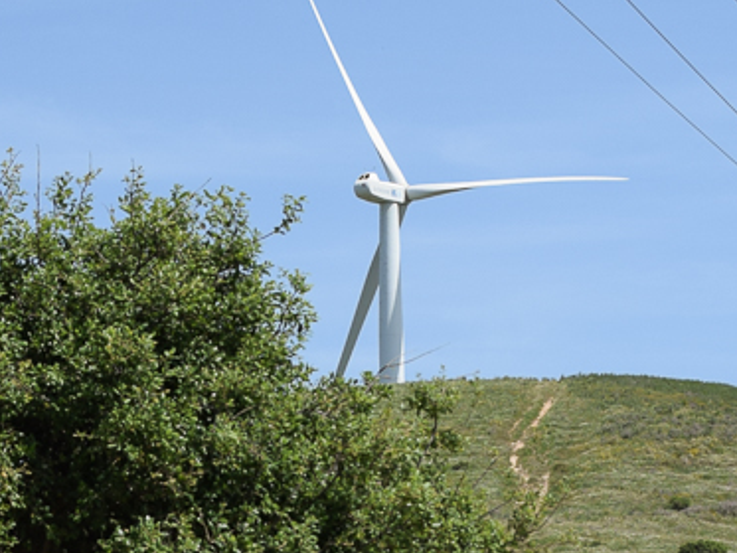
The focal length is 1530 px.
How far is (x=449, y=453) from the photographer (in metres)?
19.9

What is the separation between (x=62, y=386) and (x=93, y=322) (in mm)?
771

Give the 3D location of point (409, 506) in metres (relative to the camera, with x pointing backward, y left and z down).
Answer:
(-16.09, -0.41, 2.39)

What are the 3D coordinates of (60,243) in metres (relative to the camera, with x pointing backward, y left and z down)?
(-16.87, 3.45, -0.36)

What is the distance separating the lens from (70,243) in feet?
55.7

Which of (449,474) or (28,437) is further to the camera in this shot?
(449,474)

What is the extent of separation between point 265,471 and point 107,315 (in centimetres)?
236

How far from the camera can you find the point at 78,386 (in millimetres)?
15208

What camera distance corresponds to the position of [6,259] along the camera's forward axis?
16670 millimetres

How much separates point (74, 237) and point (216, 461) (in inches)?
135

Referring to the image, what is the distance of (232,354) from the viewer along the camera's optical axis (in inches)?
673

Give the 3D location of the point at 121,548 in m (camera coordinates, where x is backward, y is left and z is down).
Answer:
(-14.69, 2.39, 2.65)

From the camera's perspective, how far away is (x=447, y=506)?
17159mm

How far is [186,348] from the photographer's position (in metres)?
16.6

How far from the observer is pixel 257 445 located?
50.5 feet

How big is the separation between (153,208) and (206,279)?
3.35ft

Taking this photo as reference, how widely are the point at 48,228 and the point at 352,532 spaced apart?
15.7ft

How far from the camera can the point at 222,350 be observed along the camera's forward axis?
55.5 ft

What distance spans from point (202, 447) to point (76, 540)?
179 centimetres
